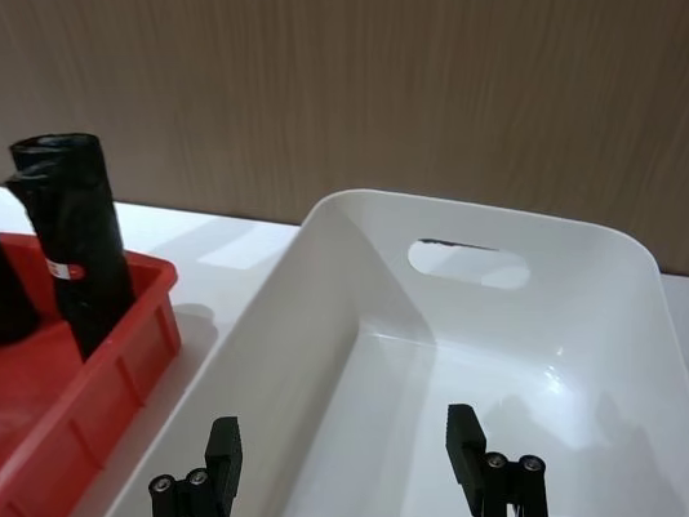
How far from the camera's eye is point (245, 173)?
1.595 feet

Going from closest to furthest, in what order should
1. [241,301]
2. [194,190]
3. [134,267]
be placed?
[134,267] < [241,301] < [194,190]

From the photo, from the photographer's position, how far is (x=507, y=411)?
0.333 meters

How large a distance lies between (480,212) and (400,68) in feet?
0.476

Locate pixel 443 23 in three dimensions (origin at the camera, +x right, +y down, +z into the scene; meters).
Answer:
(0.070, -0.167, 0.365)

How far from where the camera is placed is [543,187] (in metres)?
0.424

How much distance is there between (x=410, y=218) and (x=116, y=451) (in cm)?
23.7

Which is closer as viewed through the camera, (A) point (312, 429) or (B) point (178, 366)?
(A) point (312, 429)

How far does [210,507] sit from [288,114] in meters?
0.362

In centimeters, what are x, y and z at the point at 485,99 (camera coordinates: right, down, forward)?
(10.8, -12.1, 39.1)

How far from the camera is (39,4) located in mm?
427

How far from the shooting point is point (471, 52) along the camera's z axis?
1.221 feet

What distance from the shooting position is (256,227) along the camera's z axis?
506 millimetres

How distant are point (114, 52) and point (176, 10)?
3.04 inches

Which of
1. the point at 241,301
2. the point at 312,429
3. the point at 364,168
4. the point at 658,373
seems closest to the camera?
the point at 658,373

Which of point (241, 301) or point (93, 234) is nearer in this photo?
point (93, 234)

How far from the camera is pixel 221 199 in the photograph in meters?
0.514

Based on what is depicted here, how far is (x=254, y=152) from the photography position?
1.543 feet

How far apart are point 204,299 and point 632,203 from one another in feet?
1.177

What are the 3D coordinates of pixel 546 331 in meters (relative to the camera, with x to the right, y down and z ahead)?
(0.136, 0.050, 0.343)

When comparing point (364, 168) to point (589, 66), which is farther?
point (364, 168)

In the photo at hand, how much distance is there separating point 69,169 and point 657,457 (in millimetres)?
325

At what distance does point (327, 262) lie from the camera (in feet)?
1.090
